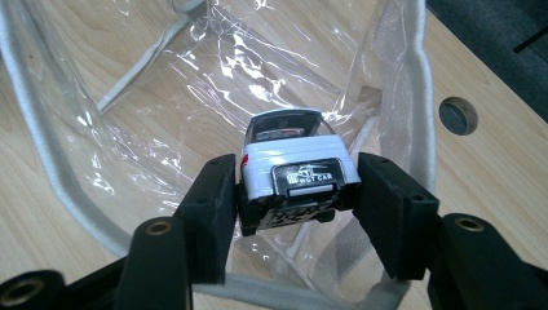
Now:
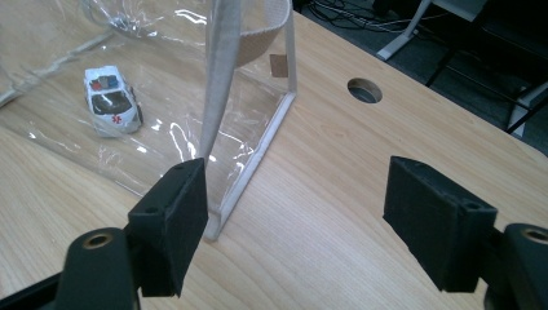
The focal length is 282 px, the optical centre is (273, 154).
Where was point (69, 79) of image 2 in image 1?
[152, 83]
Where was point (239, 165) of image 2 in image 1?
hidden
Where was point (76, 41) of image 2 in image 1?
[157, 30]
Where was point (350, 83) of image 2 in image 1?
[444, 101]
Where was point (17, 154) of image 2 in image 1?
[117, 169]
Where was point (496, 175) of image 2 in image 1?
out of view
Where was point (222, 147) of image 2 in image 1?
hidden
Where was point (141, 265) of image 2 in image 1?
on the gripper
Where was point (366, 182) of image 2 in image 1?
hidden
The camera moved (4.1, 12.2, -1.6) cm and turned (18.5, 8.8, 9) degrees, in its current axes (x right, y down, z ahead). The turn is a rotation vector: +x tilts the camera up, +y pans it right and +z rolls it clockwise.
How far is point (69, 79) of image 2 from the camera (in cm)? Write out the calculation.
Match in image 1: (152, 83)
Lens distortion: small
Corrected for the turn = (152, 83) rotated by (-18.5, -8.8, -9) degrees = (96, 198)
Parallax in y = 198 − 79 = 119 px
Pixels from centre = 198 − 154 = 44 px
Depth = (focal length × move down − pixels from centre × move ahead) ÷ parallax = (282 × 12.2 − 44 × (-1.6)) ÷ 119 = (3440.4 − (-70.4)) ÷ 119 = 3510.8 ÷ 119 = 29.5 cm
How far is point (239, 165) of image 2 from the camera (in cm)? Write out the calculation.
Match in image 1: hidden, so can't triangulate
Estimated depth ≈ 27.1 cm
